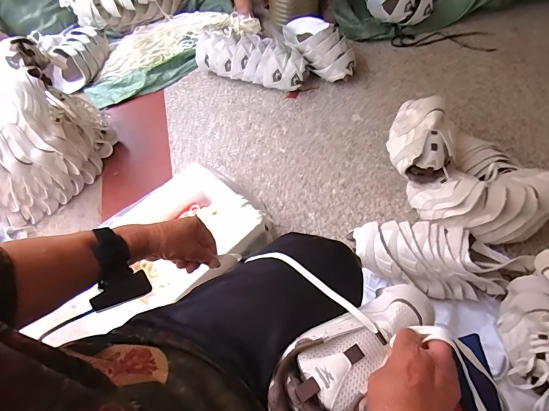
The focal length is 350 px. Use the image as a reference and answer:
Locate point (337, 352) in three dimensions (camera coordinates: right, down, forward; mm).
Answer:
(67, 157, 377)

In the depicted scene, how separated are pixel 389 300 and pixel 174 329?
258mm

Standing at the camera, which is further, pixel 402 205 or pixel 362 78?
pixel 362 78

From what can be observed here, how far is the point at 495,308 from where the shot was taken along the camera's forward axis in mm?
812

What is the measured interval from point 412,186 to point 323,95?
49.6 cm

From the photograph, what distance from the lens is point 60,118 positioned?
95.0cm

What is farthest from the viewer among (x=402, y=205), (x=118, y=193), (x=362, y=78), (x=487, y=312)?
(x=362, y=78)

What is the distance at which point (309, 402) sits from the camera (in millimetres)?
373

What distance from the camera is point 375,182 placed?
104.2cm

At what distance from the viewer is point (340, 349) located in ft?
1.244

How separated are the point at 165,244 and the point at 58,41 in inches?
51.18

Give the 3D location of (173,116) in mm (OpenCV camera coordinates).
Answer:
(-356, -313, 1238)

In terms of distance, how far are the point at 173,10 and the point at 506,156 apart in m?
1.338

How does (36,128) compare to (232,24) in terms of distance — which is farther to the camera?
(232,24)

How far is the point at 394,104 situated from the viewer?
1.190 m

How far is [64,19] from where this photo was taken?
5.154 feet

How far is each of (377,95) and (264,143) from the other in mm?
433

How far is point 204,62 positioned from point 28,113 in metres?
0.610

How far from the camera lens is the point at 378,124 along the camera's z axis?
3.778 ft

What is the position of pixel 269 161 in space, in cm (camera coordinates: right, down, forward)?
(-1.4, -13.9, 110.9)

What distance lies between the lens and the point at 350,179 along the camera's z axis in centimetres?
104.9

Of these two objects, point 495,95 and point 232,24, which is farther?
point 232,24

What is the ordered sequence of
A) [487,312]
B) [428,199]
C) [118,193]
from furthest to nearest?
[118,193]
[428,199]
[487,312]
